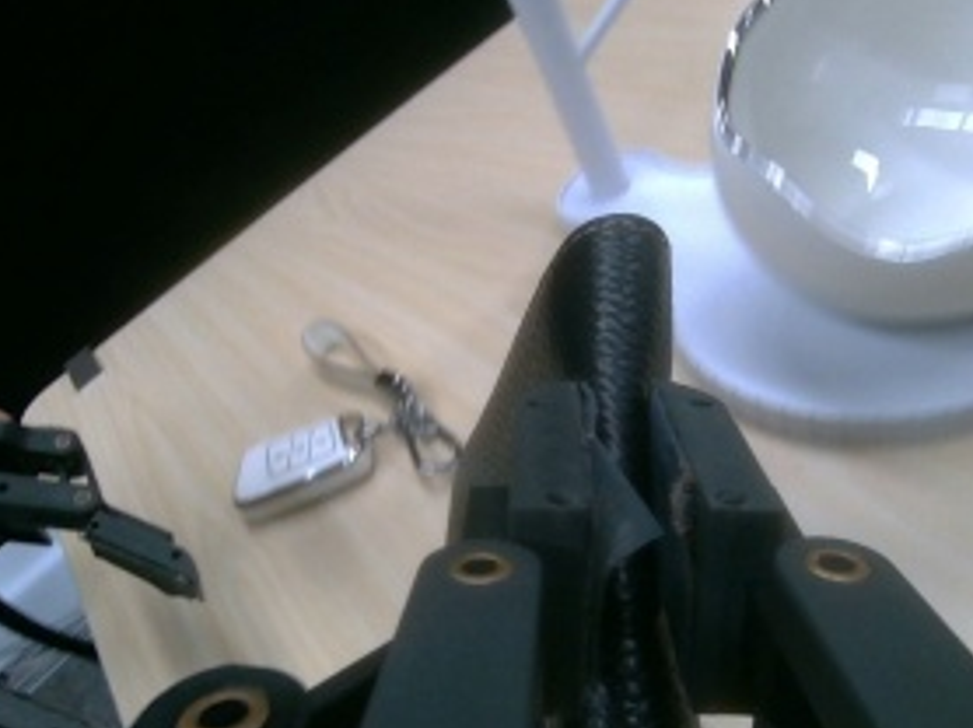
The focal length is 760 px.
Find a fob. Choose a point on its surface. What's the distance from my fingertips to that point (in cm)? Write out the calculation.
Where the fingertips would meet: at (601, 436), depth ~ 11.2 cm
Fob: at (313, 460), depth ~ 33.3 cm
Ahead = object depth - fingertip depth = 33.3 - 11.2 = 22.1 cm
Right of the fingertips ~ -10.8 cm
Down from the fingertips ~ 2.4 cm
Distance = sqrt(ahead**2 + right**2 + down**2) = sqrt(22.1**2 + (-10.8)**2 + 2.4**2) = 24.7 cm
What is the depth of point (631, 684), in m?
0.085
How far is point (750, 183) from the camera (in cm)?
24.1
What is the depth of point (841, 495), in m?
0.246
